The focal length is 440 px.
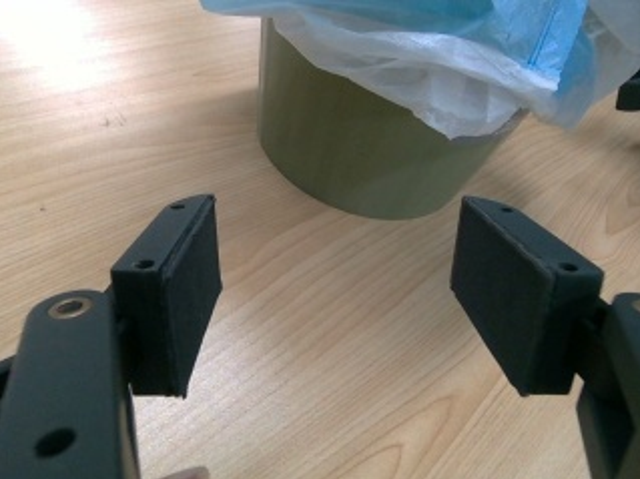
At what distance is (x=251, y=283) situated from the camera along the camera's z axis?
238 millimetres

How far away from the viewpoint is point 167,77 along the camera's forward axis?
32.9 centimetres

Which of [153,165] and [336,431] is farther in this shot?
[153,165]

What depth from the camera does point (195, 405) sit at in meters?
0.194

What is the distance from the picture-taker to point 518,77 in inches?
7.64

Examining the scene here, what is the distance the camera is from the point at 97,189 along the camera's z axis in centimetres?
25.2

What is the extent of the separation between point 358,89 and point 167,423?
0.585ft

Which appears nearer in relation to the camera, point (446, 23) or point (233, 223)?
point (446, 23)

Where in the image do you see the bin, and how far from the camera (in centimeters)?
(360, 141), 23.8 centimeters

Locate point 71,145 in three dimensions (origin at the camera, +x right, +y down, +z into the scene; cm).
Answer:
(-15.5, -5.9, 26.7)

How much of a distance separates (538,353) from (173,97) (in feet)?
1.004

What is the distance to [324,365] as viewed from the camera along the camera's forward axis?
0.219m

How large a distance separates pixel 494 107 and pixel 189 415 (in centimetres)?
19.6

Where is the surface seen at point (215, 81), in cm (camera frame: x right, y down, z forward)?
(-8.2, -12.4, 34.0)

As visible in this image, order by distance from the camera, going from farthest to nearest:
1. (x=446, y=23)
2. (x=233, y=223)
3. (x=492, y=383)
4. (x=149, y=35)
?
(x=149, y=35) > (x=233, y=223) > (x=492, y=383) > (x=446, y=23)

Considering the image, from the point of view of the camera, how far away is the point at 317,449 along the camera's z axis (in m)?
0.195

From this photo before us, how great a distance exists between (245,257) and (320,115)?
9.0cm

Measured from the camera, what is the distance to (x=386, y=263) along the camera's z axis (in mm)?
268
